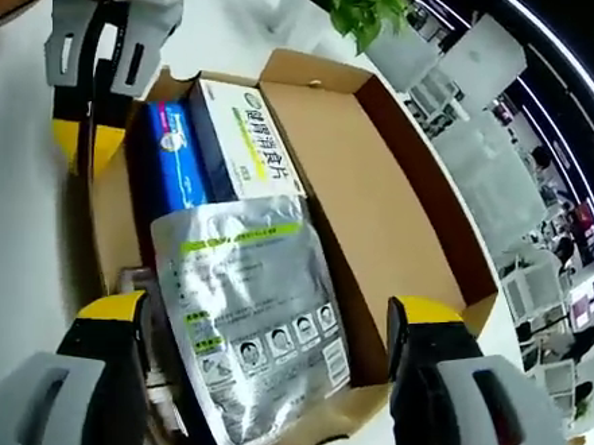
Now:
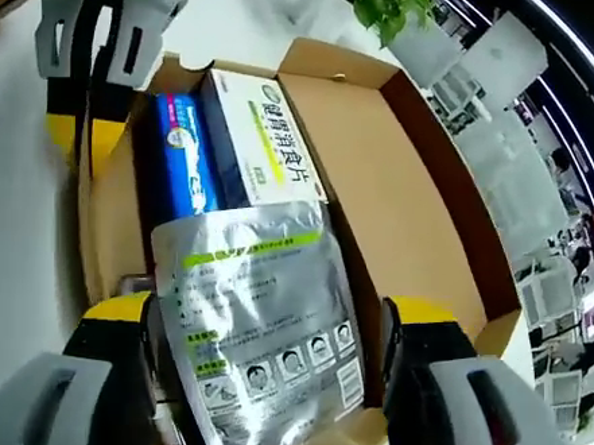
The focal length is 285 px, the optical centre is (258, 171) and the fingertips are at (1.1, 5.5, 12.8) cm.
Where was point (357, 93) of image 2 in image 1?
[333, 98]
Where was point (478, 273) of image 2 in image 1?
[455, 264]
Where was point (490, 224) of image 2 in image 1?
[465, 218]
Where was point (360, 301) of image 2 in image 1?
[340, 286]
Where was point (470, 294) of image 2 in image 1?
[449, 284]
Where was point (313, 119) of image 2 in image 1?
[292, 123]
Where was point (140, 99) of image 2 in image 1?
[134, 106]
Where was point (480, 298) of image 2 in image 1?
[458, 287]
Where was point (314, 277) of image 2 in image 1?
[296, 262]
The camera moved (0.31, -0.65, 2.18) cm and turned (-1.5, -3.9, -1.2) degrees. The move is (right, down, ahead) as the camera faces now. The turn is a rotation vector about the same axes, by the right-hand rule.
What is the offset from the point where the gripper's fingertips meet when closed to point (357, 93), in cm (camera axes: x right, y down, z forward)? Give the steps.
Same point in image 1: (333, 98)
Lens distortion: small
Without the rotation = (333, 98) rotated by (1.5, 3.9, 1.2) degrees = (356, 90)
Disparity in y = 90 − 93 = -3 px, too small to triangulate
Depth ≈ 28.3 cm
Right of the camera ≈ 10.5 cm
Down from the camera ≈ -8.2 cm
From the fingertips = (right, down, depth) − fingertips = (10.5, -8.2, 28.3) − (1.1, 5.5, 12.8) = (9.4, -13.7, 15.5) cm
Would the fingertips close on that exact spot? no
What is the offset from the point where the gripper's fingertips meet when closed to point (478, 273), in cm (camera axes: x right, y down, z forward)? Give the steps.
Same point in image 1: (455, 264)
Lens distortion: too large to triangulate
Depth ≈ 20.6 cm
Right of the camera ≈ 21.8 cm
Down from the camera ≈ 10.1 cm
From the fingertips = (right, down, depth) − fingertips = (21.8, 10.1, 20.6) − (1.1, 5.5, 12.8) = (20.7, 4.6, 7.8) cm
Would the fingertips close on that exact spot? no
